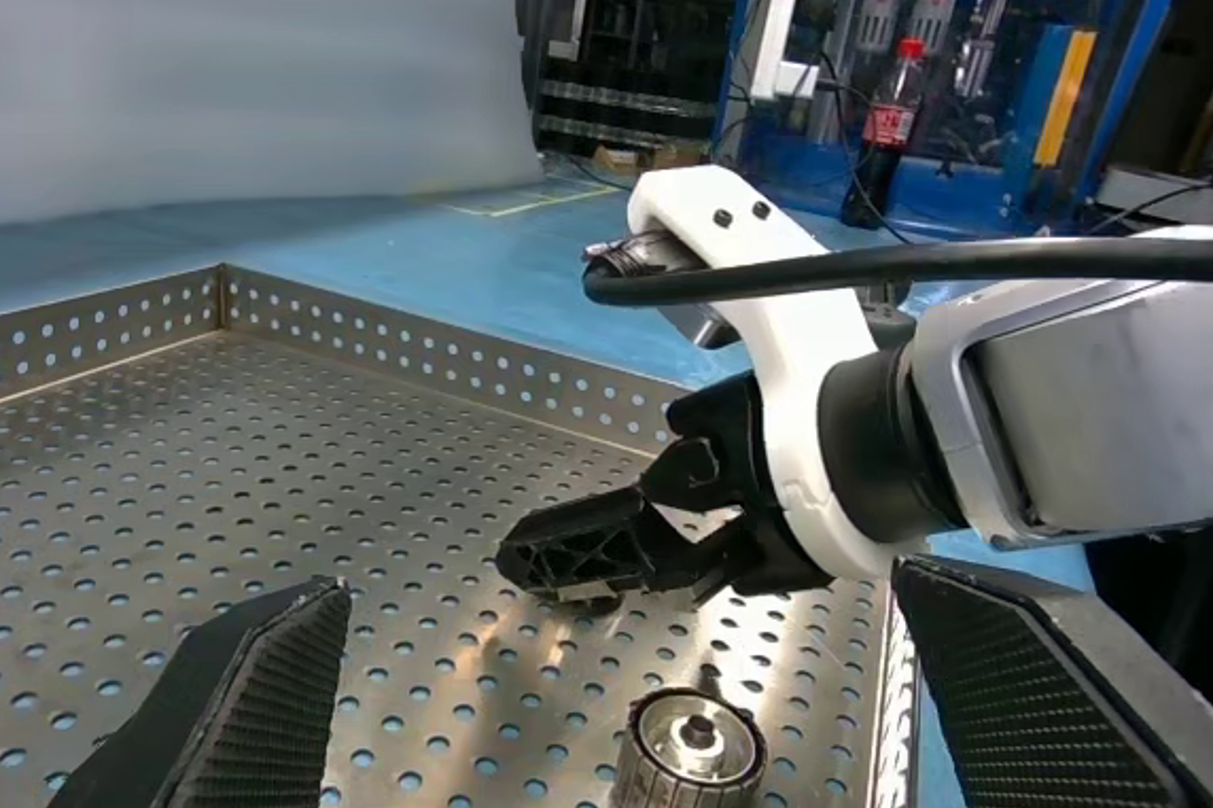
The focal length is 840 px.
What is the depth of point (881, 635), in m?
0.300
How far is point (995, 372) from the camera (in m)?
0.159
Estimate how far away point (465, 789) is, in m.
0.215
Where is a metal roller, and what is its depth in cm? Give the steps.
Position in the image: (694, 760)
Edges: (619, 750), (755, 786)
Size in pixels = sqrt((755 - 619)**2 + (786 - 750)**2) = 141 px
Real size ~ 3.4 cm
Distance from the camera = focal length * real size / size in pixels = 840 * 3.4 / 141 = 20.3 cm
